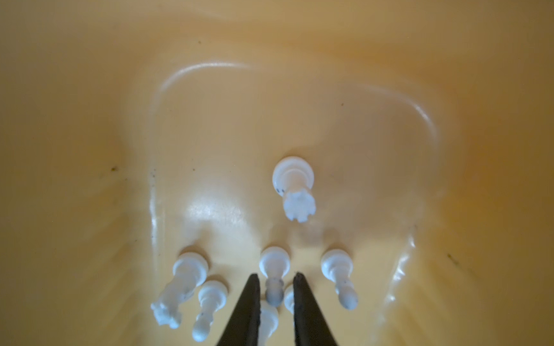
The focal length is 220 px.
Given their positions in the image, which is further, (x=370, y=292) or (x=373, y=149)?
(x=370, y=292)

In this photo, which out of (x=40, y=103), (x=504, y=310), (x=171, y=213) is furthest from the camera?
(x=171, y=213)

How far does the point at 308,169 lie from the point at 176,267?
82 mm

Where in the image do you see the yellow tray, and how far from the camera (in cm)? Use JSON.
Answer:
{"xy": [275, 81], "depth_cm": 8.4}

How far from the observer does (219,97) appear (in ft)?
0.28

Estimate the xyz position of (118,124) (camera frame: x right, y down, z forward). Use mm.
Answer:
(-61, -18, 82)

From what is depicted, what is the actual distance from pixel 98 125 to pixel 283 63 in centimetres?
6.9

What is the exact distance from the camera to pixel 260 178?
0.10 meters

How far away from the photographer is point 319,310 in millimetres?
74

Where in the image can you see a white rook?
(294, 187)

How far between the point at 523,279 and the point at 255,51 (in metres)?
0.11

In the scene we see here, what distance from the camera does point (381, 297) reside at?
0.12 meters

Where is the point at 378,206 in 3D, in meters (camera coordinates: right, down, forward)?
(0.049, 0.015, 0.104)

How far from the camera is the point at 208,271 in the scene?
118 mm

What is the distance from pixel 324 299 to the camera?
124 millimetres

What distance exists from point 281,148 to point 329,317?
10.0 centimetres

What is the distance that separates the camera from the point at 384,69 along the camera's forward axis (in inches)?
3.10

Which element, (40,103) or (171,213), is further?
(171,213)

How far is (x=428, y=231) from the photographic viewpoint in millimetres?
103
